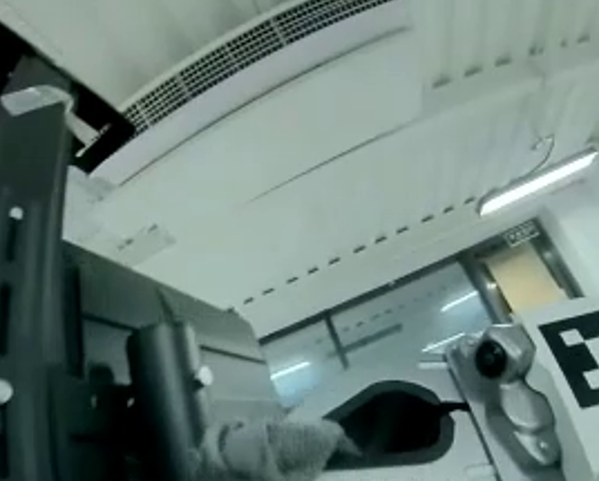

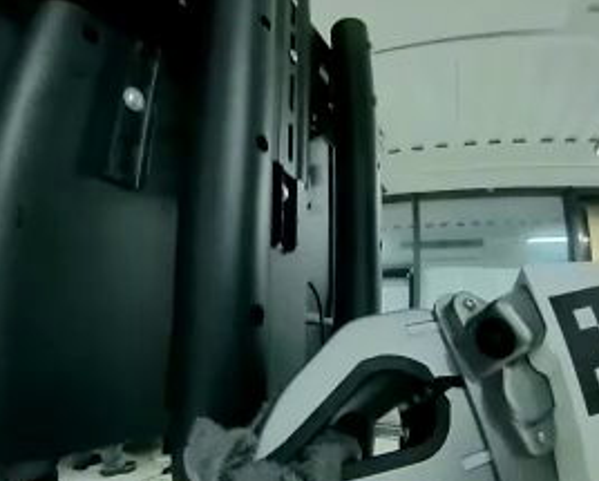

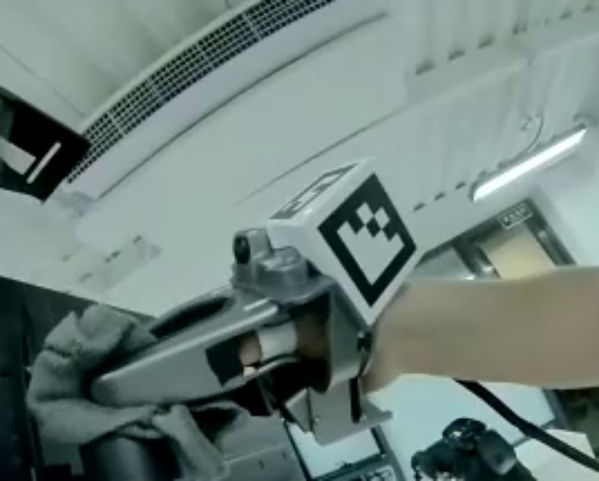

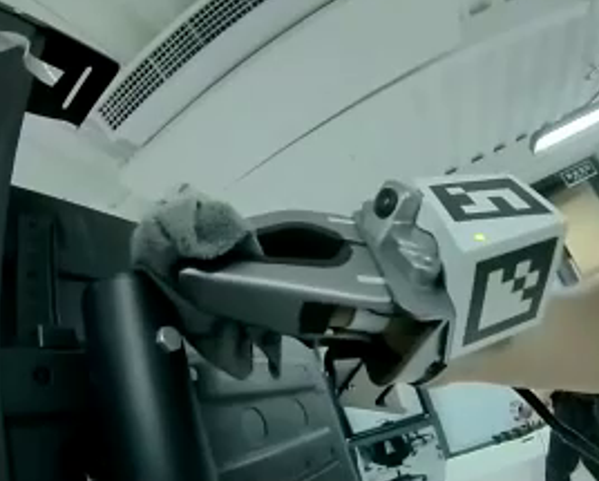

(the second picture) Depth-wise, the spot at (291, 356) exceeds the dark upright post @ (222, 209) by 20.3 cm.
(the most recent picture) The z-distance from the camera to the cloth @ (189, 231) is 14.0 cm.
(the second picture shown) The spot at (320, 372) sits 13.8 cm from the camera.
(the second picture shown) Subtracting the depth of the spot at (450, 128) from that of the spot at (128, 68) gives -288.9 cm.
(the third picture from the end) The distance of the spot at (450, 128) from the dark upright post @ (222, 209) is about 345.6 cm.
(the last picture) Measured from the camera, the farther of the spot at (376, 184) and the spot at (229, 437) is the spot at (376, 184).
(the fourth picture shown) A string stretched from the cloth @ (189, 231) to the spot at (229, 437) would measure 15.4 cm.
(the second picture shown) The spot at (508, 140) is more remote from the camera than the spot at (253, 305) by 301.3 cm.
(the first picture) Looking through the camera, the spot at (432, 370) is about 16.6 cm away.
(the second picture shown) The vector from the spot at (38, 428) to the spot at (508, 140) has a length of 391.7 cm.
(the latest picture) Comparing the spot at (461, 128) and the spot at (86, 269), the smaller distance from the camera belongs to the spot at (86, 269).
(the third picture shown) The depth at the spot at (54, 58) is 107.0 cm.
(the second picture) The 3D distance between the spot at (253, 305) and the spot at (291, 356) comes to 23.4 cm.
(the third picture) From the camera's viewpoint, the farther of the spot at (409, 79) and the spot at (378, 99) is the spot at (409, 79).
